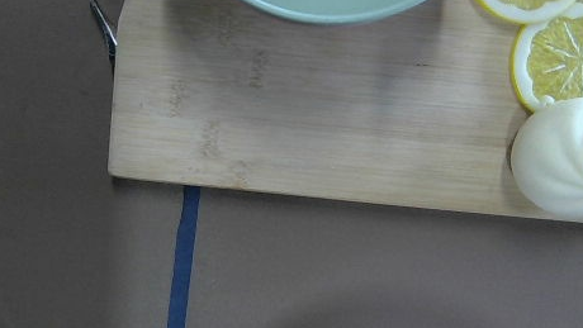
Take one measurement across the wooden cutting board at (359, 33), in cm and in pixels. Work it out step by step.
Real span ≈ 19.6 cm
Opposite edges: (123, 10), (509, 48)
Span in the image = √((509 - 123)² + (48 - 10)²) = 388 px
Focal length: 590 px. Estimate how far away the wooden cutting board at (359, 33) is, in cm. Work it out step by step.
Distance = focal length · real span / span in the image = 590 · 19.6 / 388 = 29.8 cm
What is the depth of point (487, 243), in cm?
31.7
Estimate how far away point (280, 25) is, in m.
0.293
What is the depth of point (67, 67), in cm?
30.6
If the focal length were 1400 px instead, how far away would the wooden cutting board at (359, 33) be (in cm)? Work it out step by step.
Distance = focal length · real span / span in the image = 1400 · 19.6 / 388 = 70.7 cm
